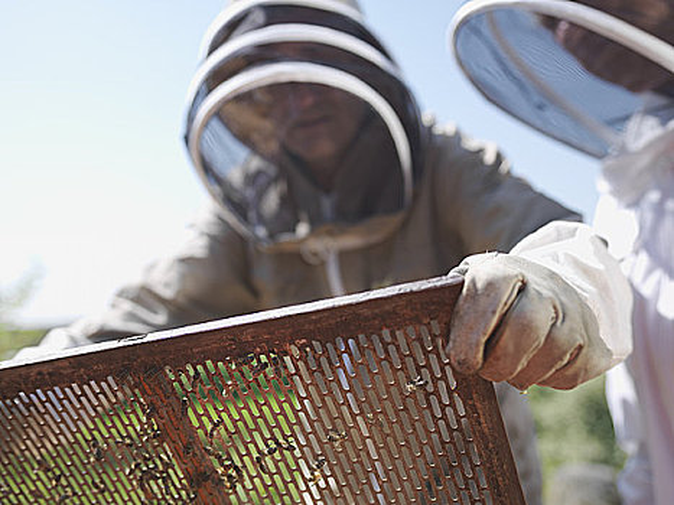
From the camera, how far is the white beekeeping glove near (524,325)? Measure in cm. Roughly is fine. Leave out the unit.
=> 72
